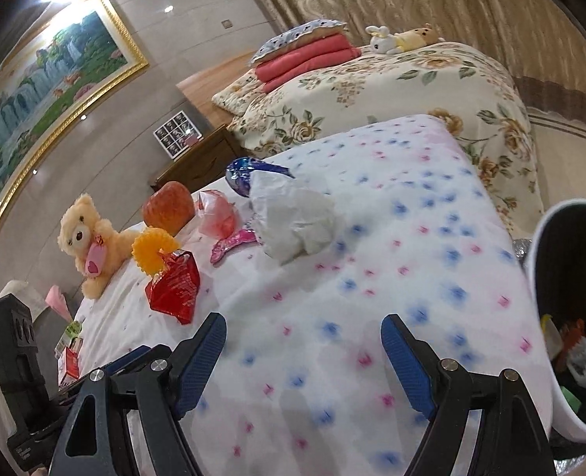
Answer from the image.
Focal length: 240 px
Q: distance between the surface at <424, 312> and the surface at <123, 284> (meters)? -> 0.445 meters.
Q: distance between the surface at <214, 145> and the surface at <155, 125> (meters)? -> 0.528 meters.
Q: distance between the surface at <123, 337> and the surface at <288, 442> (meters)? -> 0.265 meters.
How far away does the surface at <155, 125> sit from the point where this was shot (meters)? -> 1.287 meters.
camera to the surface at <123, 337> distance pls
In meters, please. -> 0.237 meters.
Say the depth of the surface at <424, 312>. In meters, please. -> 0.110 meters.
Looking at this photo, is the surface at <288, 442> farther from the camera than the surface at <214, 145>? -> No.
